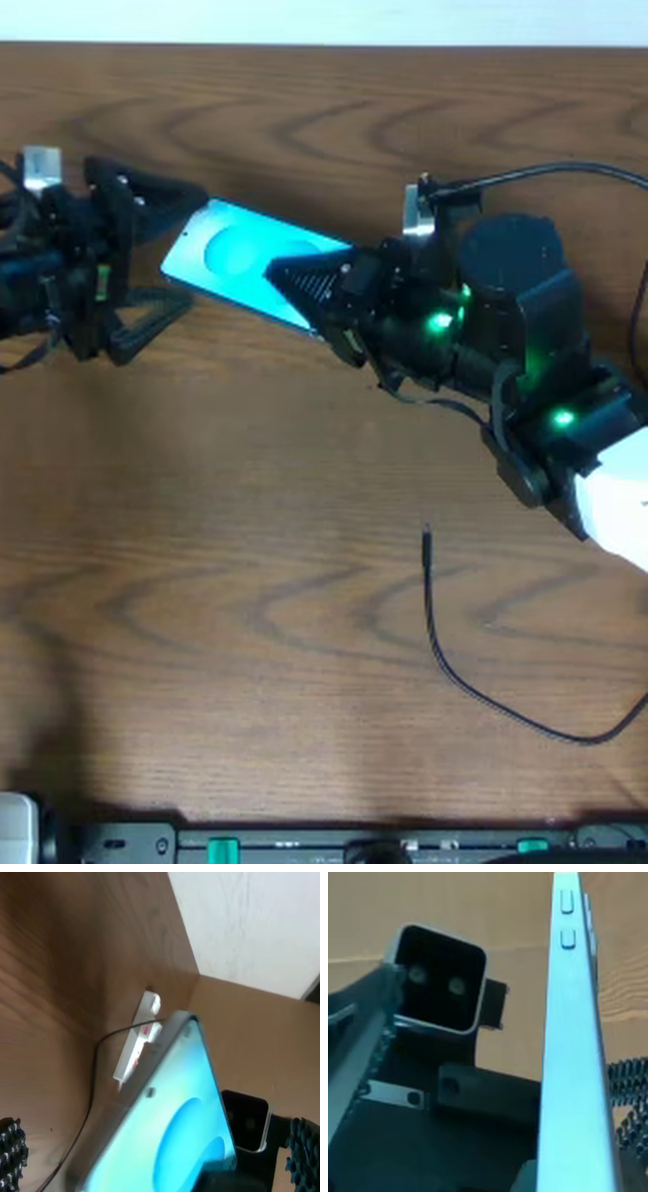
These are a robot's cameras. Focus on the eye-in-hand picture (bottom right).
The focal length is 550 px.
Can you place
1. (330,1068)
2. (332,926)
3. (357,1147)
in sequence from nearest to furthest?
(330,1068) → (357,1147) → (332,926)

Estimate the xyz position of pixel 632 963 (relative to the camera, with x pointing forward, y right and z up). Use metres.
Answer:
(0.627, 0.171, 0.081)

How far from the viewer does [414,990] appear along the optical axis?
0.775 feet

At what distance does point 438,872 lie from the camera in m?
0.823

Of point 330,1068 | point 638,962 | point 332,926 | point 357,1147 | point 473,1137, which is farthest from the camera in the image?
point 332,926

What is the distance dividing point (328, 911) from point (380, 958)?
98mm

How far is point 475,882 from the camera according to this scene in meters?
0.828

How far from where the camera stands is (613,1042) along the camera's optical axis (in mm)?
714

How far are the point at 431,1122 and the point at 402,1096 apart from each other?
0.050ft

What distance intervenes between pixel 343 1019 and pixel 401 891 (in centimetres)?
70.3

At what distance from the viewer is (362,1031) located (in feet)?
0.441

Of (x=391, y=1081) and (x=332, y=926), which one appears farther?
(x=332, y=926)

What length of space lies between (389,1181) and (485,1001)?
96 mm

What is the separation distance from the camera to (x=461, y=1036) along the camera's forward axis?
0.788ft

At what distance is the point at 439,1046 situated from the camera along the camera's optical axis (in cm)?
24.1

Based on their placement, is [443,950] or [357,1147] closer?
[357,1147]

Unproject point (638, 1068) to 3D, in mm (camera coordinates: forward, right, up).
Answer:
(180, 51, -12)

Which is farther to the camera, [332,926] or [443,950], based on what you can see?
[332,926]

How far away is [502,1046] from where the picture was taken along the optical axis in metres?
0.827

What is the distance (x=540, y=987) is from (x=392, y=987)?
27.86 inches

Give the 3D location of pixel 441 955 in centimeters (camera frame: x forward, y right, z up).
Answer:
(24.3, -1.9, 3.4)

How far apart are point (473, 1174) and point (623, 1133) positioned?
59 millimetres

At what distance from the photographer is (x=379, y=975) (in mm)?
137
